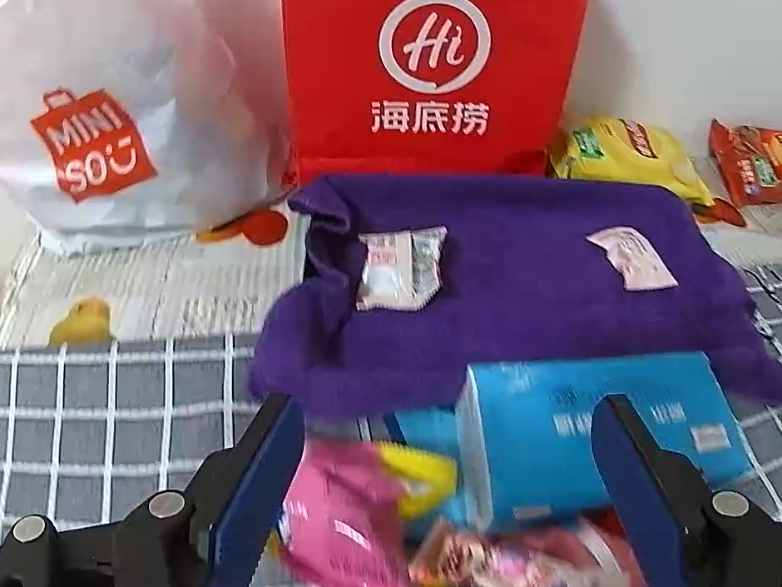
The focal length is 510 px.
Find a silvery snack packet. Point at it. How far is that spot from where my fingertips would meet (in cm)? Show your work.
Where the fingertips would meet: at (447, 403), depth ~ 13.1 cm
Silvery snack packet: at (398, 265), depth ~ 37.0 cm
Forward = object depth - fingertip depth = 37.0 - 13.1 = 23.9 cm
Right of the fingertips ~ -3.6 cm
Down from the fingertips ~ -3.8 cm
Total distance = sqrt(forward**2 + right**2 + down**2) = sqrt(23.9**2 + (-3.6)**2 + (-3.8)**2) = 24.5 cm
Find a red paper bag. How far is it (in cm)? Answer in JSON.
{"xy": [432, 23], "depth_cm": 34.9}
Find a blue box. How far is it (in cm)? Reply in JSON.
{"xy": [564, 431], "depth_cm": 24.6}
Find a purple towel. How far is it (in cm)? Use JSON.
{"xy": [524, 291], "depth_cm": 39.1}
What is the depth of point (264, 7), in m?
0.40
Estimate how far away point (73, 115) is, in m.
0.29
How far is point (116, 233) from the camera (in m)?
0.37
